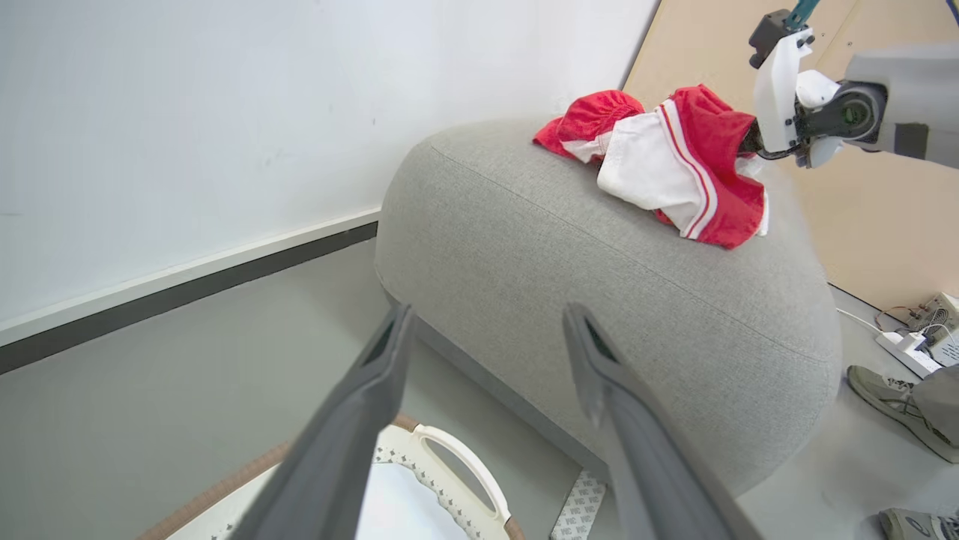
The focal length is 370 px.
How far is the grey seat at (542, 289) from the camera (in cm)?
41.8
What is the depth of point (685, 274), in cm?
34.9
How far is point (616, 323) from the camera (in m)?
0.36
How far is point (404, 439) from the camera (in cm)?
35.5
